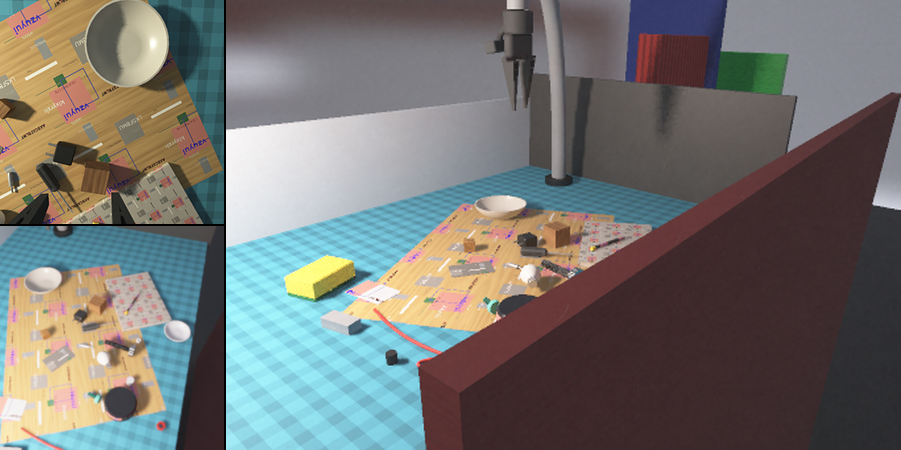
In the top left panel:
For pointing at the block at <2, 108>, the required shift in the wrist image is up.
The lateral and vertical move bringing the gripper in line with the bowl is 0.050 m right and 0.122 m up.
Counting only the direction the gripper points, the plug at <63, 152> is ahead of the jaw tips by 0.263 m.
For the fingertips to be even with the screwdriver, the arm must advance 0.267 m.
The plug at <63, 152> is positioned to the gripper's left.
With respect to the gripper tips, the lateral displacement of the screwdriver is 0.086 m left.
